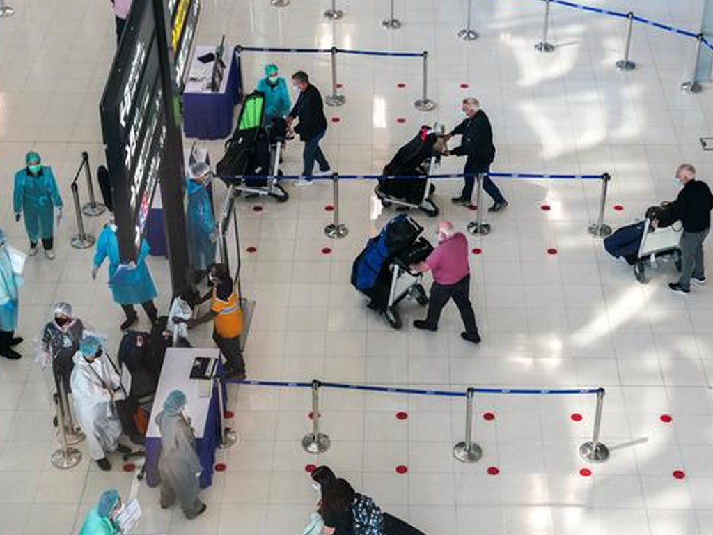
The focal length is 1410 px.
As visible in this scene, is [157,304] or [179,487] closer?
[179,487]

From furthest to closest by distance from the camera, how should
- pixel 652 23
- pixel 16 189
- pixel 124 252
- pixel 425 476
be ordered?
pixel 652 23 > pixel 16 189 > pixel 425 476 > pixel 124 252

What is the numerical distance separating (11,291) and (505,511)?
550 centimetres

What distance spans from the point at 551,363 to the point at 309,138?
170 inches

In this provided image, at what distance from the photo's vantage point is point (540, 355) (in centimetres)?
1481

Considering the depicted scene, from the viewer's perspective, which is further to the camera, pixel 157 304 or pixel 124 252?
pixel 157 304

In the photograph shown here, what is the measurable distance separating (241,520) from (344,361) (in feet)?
7.93

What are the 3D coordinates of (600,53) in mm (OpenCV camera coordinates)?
(3463, -3038, 19984)

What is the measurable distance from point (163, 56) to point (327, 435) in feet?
13.2

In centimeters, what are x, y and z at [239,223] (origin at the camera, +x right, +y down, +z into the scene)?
(-140, -53, 1686)

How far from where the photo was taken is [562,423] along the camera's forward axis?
13930 millimetres

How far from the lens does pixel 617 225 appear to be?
54.4ft

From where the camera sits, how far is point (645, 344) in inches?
587

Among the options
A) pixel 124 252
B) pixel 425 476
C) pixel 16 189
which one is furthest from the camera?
pixel 16 189

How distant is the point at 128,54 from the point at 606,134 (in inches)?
345

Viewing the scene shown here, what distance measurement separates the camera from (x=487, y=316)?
50.3 feet

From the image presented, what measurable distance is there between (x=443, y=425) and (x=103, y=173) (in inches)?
199

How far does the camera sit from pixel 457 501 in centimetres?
1310

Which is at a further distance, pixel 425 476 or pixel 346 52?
pixel 346 52

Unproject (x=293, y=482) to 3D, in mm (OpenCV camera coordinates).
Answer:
(-597, 2034, 13336)

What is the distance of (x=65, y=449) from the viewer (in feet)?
44.6

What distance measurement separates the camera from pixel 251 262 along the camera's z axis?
16.2m

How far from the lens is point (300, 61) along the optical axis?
19938 mm
